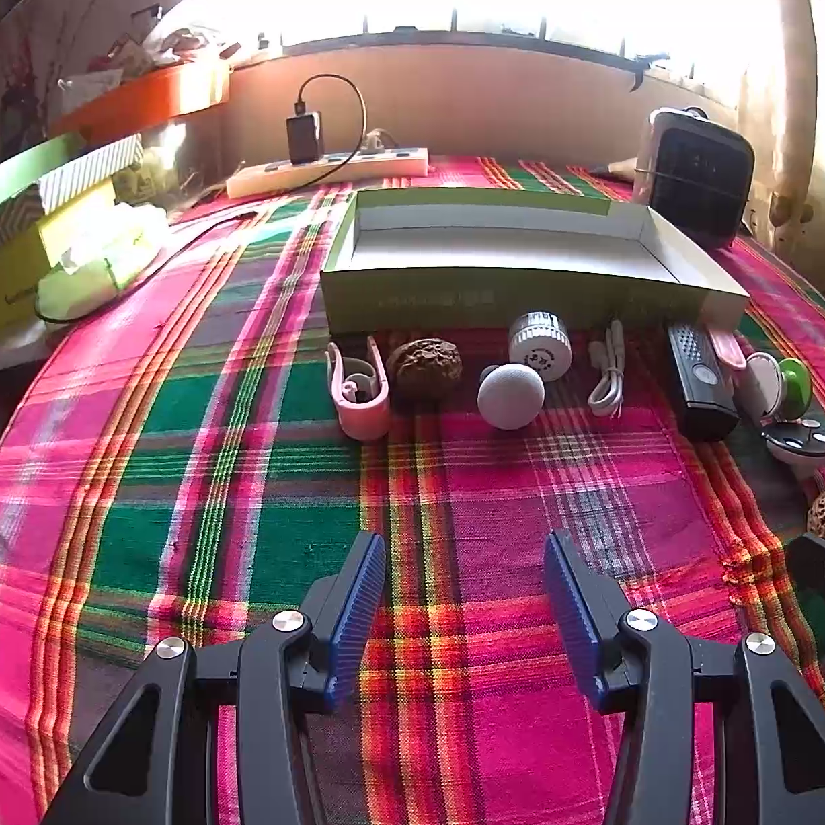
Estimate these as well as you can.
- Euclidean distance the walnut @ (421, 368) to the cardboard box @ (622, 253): 0.227 m
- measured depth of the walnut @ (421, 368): 0.155 m
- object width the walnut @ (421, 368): 0.029 m
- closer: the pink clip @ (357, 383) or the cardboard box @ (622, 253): the pink clip
